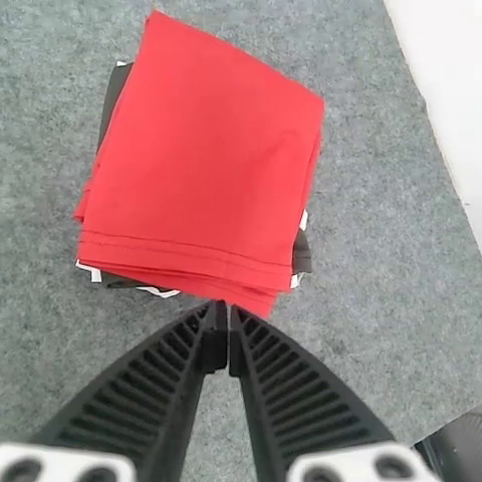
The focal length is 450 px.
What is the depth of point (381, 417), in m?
0.38
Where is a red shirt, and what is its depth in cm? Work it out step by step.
Position in the image: (205, 190)
Edges: (179, 290), (244, 52)
Size in pixels = √((244 - 179)² + (290 - 52)²) = 247 px
True size ≈ 17.5 cm
Depth = focal length × true size / size in pixels = 450 × 17.5 / 247 = 31.9 cm
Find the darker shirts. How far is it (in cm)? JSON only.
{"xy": [114, 110], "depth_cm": 29.2}
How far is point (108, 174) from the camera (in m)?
0.28
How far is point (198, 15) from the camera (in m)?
0.39
